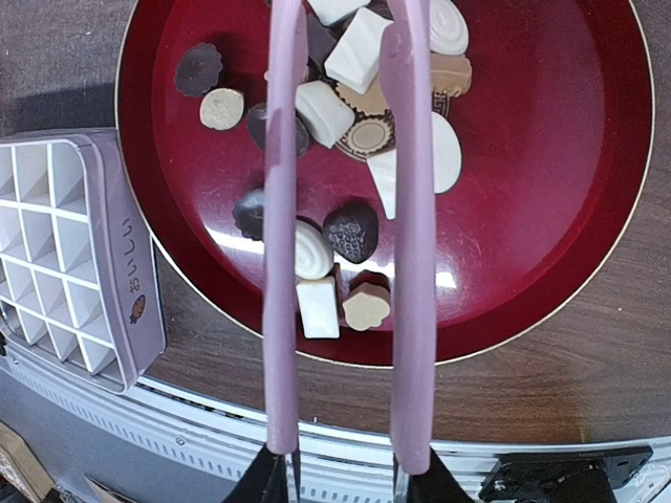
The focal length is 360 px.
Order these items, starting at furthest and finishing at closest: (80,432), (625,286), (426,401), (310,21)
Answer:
1. (80,432)
2. (625,286)
3. (310,21)
4. (426,401)

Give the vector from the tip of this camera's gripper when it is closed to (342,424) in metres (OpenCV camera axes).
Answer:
(0.000, 0.087, 0.171)

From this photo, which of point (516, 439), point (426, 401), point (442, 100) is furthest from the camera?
point (516, 439)

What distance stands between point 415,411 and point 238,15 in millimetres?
204

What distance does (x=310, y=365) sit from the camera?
0.244 meters

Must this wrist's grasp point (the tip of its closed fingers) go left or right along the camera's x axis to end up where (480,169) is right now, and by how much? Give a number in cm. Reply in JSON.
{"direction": "right", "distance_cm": 7.4}

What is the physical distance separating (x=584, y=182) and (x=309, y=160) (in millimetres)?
160

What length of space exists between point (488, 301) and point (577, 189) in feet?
0.287

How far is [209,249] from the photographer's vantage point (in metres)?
0.217

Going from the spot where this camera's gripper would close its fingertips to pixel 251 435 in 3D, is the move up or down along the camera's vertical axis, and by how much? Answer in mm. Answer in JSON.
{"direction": "down", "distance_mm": 113}

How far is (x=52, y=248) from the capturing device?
21.1 cm

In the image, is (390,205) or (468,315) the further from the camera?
(468,315)

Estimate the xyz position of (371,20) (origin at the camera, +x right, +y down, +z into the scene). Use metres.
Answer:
(0.013, -0.098, 0.131)

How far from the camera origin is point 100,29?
0.574 ft

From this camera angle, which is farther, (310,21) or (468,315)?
(468,315)

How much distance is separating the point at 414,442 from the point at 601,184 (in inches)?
7.52

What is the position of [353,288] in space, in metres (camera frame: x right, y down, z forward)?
(0.008, 0.024, 0.213)

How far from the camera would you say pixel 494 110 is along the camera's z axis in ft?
0.548

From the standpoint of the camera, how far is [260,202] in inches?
7.13

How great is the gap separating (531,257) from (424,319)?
165mm

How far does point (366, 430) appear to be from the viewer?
0.862 feet

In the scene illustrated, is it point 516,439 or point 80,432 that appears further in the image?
point 80,432

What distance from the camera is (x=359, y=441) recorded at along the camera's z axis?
26.8cm

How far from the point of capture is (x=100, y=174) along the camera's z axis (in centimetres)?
16.1

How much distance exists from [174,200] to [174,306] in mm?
84

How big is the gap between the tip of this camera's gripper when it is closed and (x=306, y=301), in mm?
115

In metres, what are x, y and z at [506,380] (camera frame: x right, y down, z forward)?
(0.122, 0.097, 0.229)
